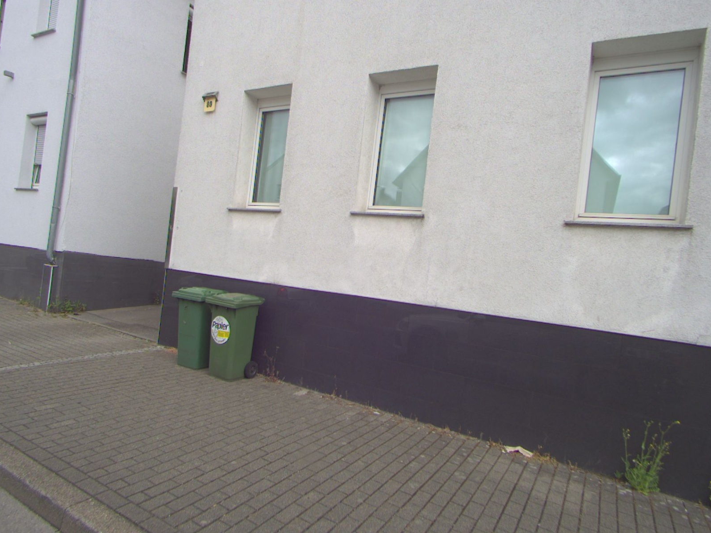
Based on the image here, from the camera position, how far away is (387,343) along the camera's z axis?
446cm

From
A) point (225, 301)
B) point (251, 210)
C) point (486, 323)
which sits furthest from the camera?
point (251, 210)

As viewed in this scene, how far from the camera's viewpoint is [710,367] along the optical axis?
10.7 feet

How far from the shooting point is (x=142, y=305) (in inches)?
357

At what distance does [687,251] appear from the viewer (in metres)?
3.40

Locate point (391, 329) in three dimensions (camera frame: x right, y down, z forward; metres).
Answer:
(0.37, 0.62, 4.46)

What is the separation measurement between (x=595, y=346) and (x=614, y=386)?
1.07ft

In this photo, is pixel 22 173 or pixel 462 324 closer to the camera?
pixel 462 324

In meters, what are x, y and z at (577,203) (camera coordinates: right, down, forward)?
(1.91, -0.52, 3.85)

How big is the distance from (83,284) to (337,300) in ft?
19.0

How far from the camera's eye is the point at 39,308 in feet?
25.2

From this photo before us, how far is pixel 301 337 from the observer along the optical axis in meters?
4.96

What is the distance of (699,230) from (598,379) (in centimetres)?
131

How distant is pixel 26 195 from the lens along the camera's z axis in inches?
328

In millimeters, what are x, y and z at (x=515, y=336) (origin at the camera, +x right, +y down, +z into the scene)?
(1402, 594, 3865)

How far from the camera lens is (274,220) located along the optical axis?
17.5 ft

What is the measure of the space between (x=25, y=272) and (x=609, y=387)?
31.4 ft

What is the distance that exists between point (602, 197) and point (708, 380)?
1610 millimetres

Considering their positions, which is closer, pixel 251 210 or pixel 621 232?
pixel 621 232

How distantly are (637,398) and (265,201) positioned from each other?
4.44 m

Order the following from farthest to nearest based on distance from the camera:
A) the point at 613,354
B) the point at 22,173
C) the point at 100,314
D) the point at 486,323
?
the point at 22,173
the point at 100,314
the point at 486,323
the point at 613,354

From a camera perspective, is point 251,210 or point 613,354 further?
point 251,210

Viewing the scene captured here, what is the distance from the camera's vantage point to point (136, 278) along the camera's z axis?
8901 millimetres
